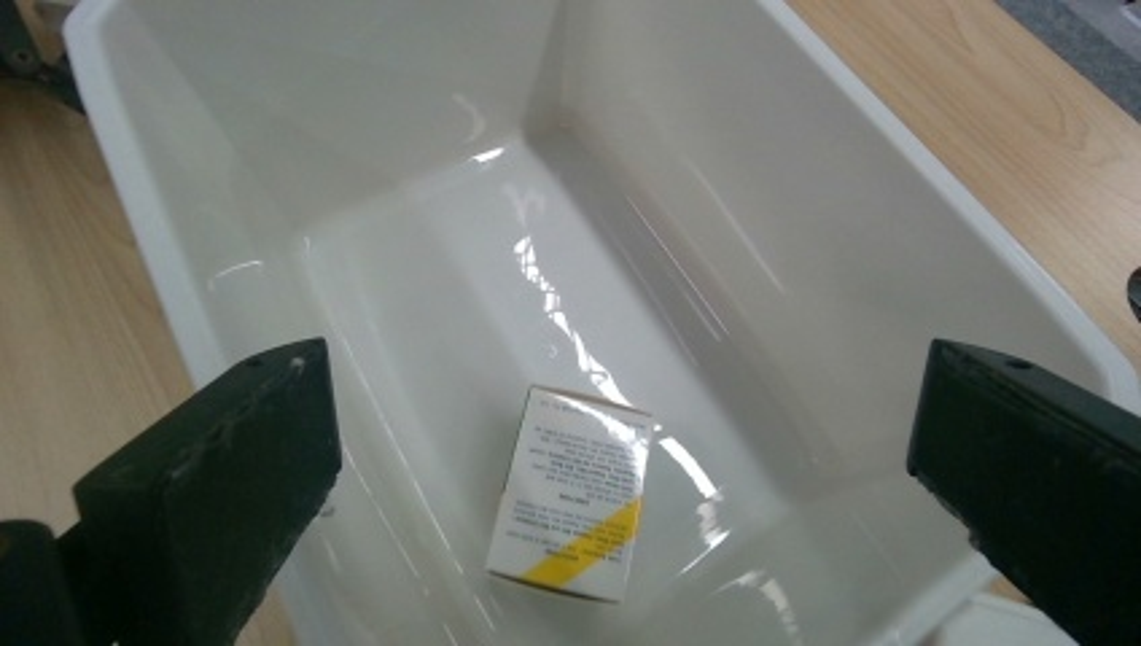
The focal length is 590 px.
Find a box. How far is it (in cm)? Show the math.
Location: (571, 491)
Endpoints: (551, 591), (599, 400)
Span in pixels = √((599 − 551)² + (591 − 400)²) = 197 px
Real span ≈ 6.2 cm
Depth = focal length × real span ÷ span in pixels = 590 × 6.2 ÷ 197 = 18.6 cm
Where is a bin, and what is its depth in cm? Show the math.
Location: (133, 203)
Endpoints: (168, 322), (1091, 322)
Span in pixels = 1091 − 168 = 923 px
Real span ≈ 22.3 cm
Depth = focal length × real span ÷ span in pixels = 590 × 22.3 ÷ 923 = 14.3 cm
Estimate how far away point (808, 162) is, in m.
0.201
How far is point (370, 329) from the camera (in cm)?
26.0
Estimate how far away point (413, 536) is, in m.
0.229
